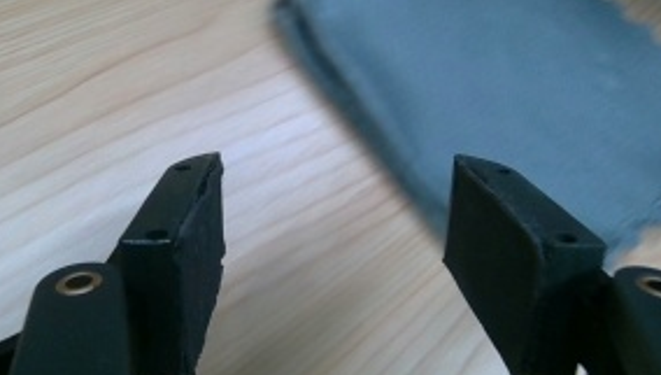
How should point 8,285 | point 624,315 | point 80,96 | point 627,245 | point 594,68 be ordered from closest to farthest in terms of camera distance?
point 624,315 → point 8,285 → point 80,96 → point 627,245 → point 594,68

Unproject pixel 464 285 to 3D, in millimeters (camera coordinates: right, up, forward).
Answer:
(24, -18, 95)

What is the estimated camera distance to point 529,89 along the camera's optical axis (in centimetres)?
17.5

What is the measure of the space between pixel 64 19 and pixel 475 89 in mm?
132

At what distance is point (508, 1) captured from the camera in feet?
0.63

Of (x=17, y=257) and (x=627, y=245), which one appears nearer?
(x=17, y=257)

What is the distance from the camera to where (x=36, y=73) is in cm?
13.4

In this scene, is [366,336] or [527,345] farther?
[366,336]

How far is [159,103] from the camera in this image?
14.0cm

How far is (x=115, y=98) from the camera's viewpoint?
0.14m

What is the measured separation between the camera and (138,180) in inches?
5.05

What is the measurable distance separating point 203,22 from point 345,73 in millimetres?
48

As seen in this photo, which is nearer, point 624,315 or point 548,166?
point 624,315

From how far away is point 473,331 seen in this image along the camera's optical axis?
0.435 ft

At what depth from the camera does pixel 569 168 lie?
6.43 inches

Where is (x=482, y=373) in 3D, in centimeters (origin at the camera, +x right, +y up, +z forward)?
(3.7, -4.5, 12.9)

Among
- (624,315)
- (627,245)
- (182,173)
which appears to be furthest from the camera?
(627,245)

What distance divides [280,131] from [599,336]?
9.6 cm

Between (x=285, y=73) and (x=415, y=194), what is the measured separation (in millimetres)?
54

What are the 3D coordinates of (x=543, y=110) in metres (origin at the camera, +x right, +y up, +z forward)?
(0.070, 0.026, 0.172)

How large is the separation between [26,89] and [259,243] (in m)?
0.08

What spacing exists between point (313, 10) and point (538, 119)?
3.22 inches

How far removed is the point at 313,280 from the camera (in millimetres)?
128
